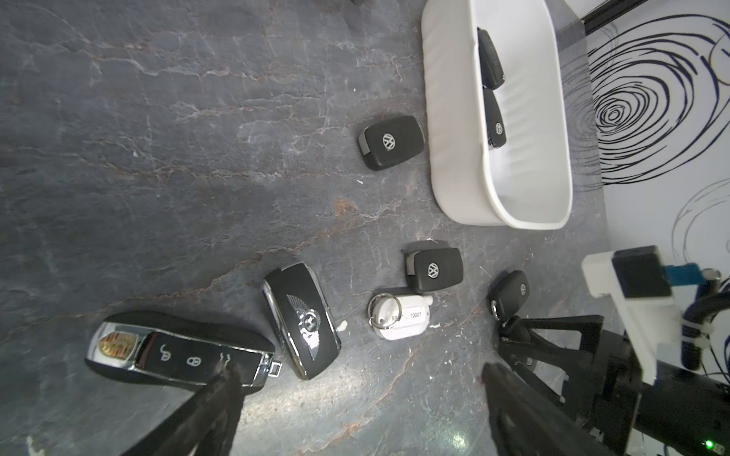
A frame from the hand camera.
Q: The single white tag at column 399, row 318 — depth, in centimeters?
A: Approx. 19 cm
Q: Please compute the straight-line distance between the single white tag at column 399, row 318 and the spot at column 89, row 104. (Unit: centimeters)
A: Approx. 21 cm
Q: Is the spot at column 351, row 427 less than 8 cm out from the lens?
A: Nope
